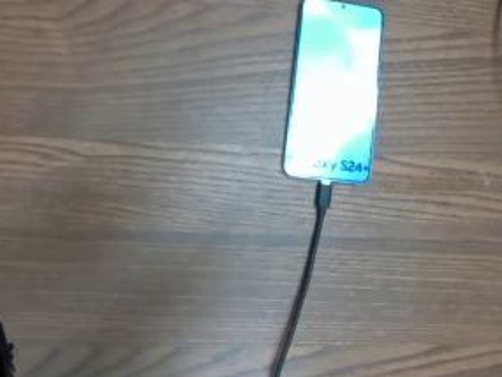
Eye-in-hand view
What does the phone measure across, in mm? Reply in plain English.
roughly 74 millimetres
Depth of the phone from the viewer, in mm? Reply in plain English.
489 millimetres from the camera.
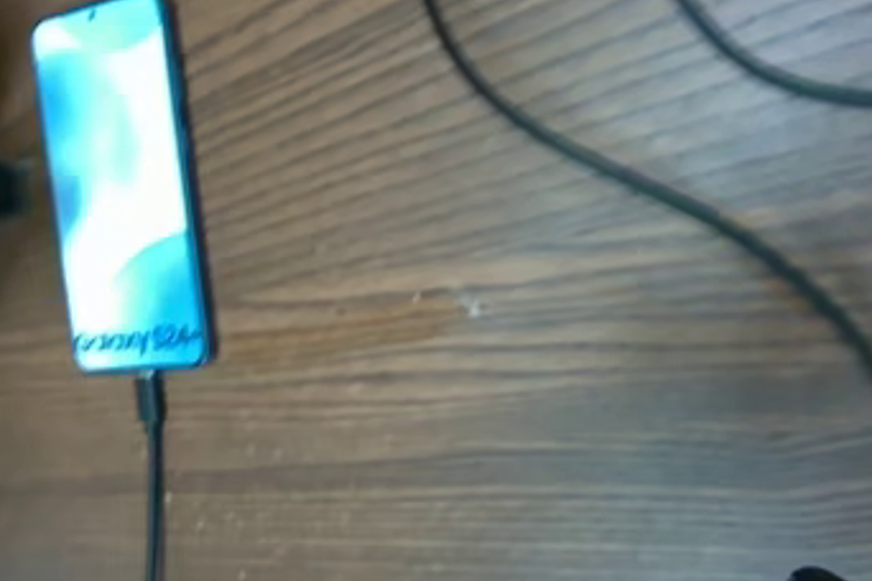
Depth of the phone from the viewer, in mm? Reply in plain English.
346 millimetres from the camera.
